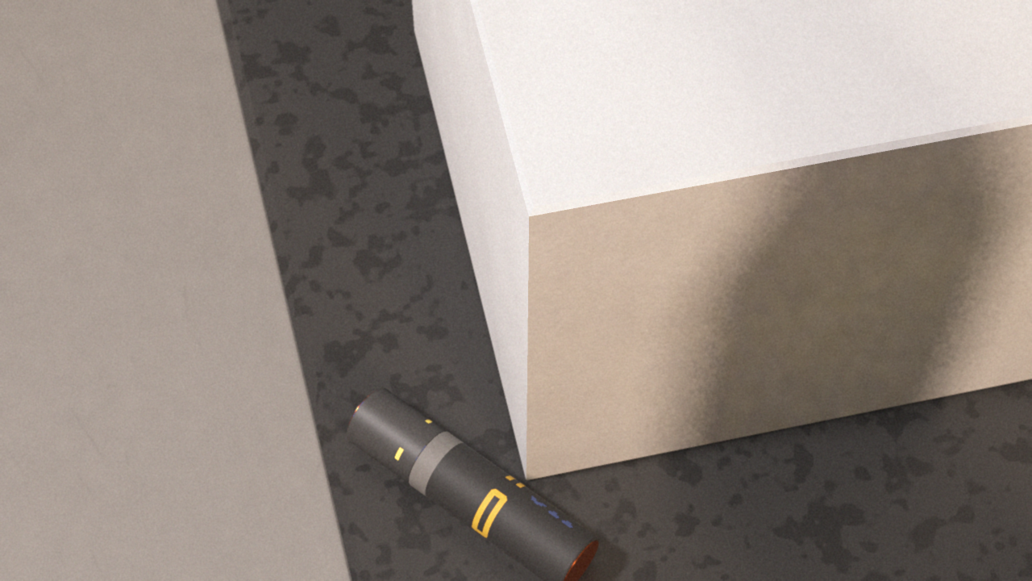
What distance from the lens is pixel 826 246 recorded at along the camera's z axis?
0.25m

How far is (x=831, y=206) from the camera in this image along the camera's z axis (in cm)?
24.5

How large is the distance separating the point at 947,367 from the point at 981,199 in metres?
0.05

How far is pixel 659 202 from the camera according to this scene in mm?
235

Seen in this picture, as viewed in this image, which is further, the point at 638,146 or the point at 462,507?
the point at 462,507

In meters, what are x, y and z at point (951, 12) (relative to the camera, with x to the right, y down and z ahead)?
(0.060, -0.038, 0.248)

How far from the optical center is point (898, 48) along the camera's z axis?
0.24m

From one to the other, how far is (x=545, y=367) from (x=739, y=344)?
0.03 meters

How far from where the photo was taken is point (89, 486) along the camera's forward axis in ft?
3.48

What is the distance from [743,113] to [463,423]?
8.7cm

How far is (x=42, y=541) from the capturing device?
41.02 inches

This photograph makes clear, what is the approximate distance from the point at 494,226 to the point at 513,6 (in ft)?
0.12

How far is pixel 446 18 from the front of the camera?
285 millimetres

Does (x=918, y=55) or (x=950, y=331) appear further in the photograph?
(x=950, y=331)

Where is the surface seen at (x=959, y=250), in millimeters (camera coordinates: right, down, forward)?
(65, -6, 263)

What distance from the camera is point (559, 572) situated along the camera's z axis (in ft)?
0.91

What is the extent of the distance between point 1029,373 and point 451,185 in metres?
0.11

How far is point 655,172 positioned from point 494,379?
0.08 m

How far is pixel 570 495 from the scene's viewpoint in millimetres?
295

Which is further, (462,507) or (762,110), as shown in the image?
(462,507)

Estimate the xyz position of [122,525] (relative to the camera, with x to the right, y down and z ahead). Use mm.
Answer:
(-228, 136, 1047)
